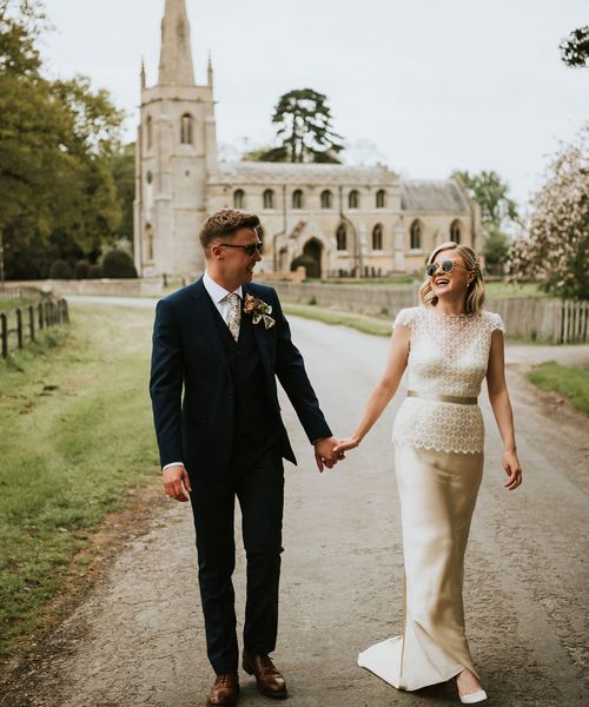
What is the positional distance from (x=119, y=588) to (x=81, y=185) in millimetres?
36402

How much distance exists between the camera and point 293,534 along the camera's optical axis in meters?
7.26

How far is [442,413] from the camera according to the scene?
4.57m

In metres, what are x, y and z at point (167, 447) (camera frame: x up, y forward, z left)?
(-0.43, 4.39, 0.58)

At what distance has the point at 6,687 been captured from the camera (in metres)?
4.61

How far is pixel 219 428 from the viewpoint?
4.45 metres

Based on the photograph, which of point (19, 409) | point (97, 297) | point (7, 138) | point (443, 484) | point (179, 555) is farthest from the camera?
point (97, 297)

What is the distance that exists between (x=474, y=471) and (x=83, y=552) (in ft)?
11.5

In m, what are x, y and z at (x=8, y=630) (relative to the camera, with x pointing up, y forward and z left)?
(-1.56, 5.36, 1.61)

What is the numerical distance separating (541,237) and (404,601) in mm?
24405

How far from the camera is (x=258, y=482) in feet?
14.8

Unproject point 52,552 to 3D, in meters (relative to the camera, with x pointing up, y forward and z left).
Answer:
(-1.44, 6.91, 1.76)

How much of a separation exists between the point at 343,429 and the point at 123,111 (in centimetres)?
3541

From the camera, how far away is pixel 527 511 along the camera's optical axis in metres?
7.81

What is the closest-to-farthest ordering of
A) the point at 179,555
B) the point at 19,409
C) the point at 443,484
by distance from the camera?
the point at 443,484 → the point at 179,555 → the point at 19,409

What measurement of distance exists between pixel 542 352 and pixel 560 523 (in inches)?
556

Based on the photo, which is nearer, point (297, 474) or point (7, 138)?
point (297, 474)

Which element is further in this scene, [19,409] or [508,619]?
[19,409]

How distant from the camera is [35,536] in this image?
7.36 m

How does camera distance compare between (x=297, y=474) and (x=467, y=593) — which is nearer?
(x=467, y=593)

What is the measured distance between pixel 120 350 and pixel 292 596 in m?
18.9

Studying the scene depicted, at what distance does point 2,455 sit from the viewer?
10953 millimetres

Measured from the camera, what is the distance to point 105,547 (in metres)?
7.11
